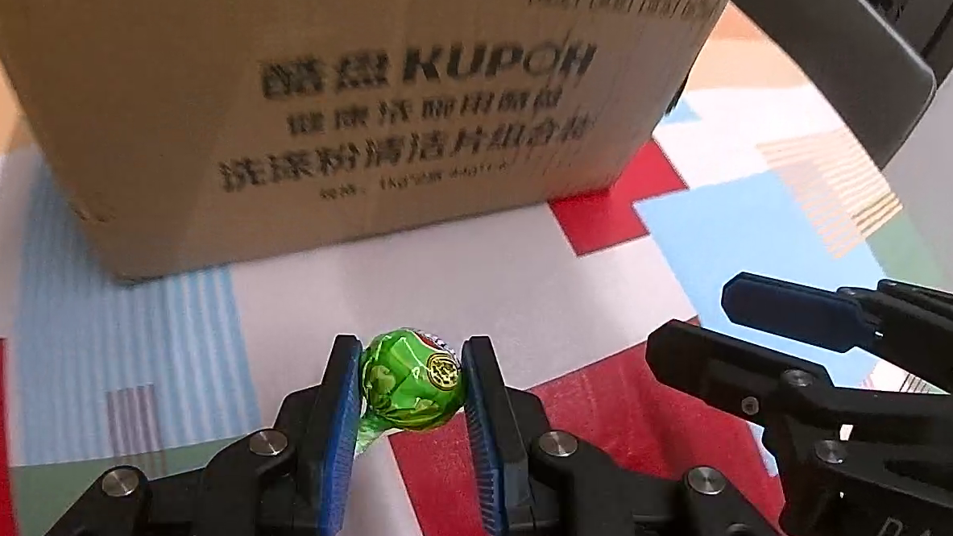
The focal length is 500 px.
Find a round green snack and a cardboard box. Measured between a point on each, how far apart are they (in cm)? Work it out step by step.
Round green snack: pixel (415, 388), depth: about 11.1 cm
Cardboard box: pixel (316, 18), depth: about 10.9 cm
Offset in the image plane: about 9.0 cm
Depth offset = 11.1 - 10.9 = 0.2 cm
Total distance = sqrt(offset in the image plane^2 + depth offset^2) = sqrt(9.0^2 + 0.2^2) = 9.0 cm
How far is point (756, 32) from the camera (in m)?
0.417
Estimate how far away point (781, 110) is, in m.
0.334
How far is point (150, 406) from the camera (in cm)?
15.3
